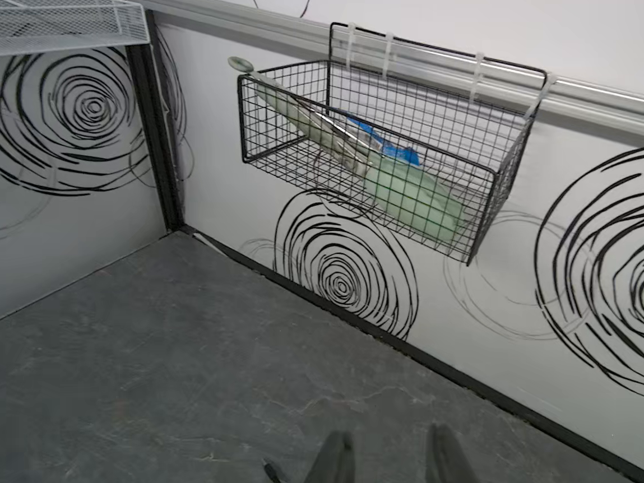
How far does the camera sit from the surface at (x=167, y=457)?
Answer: 19.6 inches
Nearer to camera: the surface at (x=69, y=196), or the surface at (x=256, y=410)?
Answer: The surface at (x=256, y=410)
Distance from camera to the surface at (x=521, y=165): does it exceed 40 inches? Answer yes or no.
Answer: No
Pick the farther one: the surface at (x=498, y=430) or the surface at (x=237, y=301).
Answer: The surface at (x=237, y=301)
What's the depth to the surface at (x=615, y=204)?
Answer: 14.5 inches
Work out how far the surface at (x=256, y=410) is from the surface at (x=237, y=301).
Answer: 8.2 inches
